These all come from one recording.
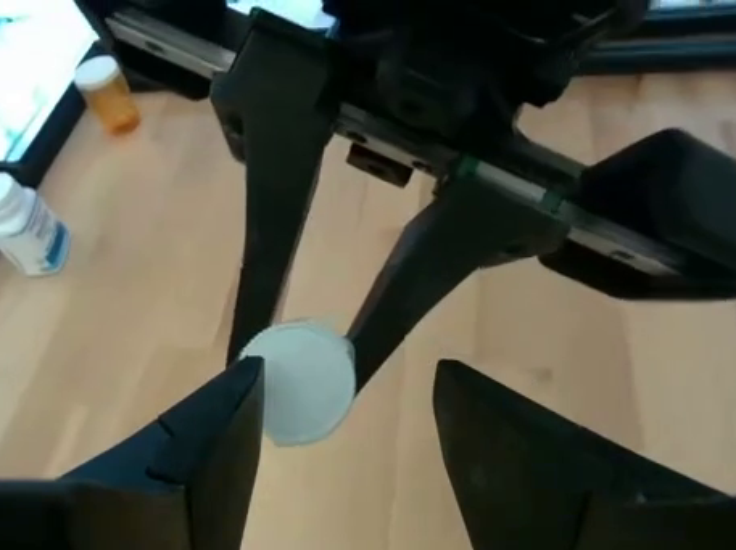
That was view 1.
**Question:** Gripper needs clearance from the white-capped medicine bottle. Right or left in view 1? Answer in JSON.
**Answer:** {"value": "right"}

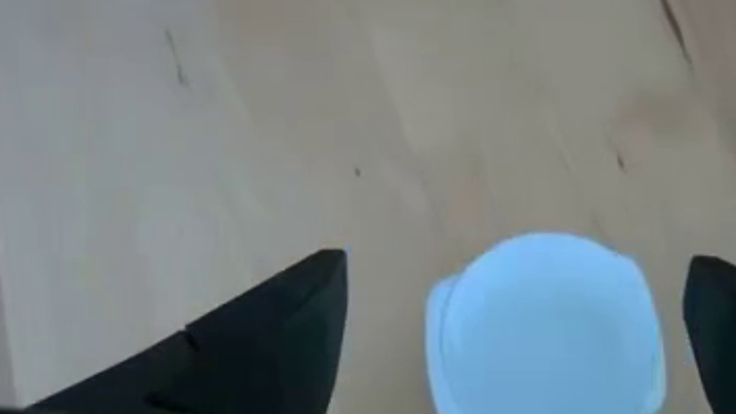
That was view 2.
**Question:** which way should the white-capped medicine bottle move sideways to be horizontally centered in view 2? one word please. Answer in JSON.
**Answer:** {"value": "left"}

